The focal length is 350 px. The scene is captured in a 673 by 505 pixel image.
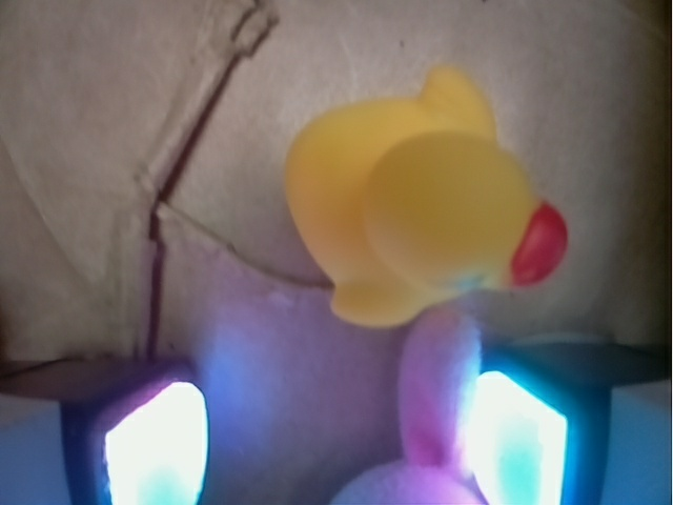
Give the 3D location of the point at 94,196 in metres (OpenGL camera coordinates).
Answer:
(-0.038, 0.010, -0.057)

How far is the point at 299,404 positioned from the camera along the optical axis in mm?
61

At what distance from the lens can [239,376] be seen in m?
0.060

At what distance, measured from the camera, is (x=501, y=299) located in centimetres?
5.9

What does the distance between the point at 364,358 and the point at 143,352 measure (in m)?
0.039

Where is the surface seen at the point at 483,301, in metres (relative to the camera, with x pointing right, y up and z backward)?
(0.028, -0.008, -0.059)

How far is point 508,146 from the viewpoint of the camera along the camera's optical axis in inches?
2.19

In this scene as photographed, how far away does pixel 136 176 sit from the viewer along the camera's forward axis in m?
0.056

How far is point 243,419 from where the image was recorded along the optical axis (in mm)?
61

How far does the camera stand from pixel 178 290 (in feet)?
0.194

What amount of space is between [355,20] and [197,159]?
3.4 cm

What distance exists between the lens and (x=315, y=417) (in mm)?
61

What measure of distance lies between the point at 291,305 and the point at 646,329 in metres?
0.066

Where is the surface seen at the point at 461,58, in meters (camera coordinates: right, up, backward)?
(0.023, 0.033, -0.055)

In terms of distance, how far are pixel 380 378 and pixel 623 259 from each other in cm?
4.8

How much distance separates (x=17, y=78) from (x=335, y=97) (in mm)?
56

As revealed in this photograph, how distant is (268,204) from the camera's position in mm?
57

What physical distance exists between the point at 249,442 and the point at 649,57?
0.333 ft
